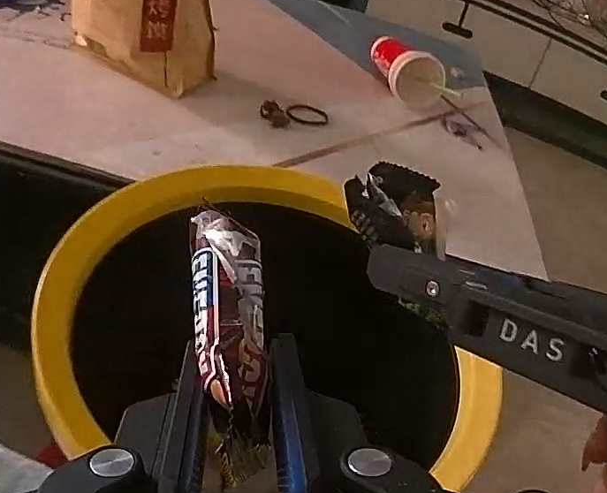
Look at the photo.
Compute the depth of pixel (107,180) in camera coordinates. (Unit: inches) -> Close to 18.9 inches.
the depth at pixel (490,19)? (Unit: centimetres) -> Maybe 161.3 centimetres.
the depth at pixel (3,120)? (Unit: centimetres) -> 50.3 centimetres or so.
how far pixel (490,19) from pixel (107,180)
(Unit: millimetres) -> Estimated: 1550 millimetres.
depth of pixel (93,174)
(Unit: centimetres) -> 48.0 centimetres from the camera.
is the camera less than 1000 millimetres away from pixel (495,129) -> Yes
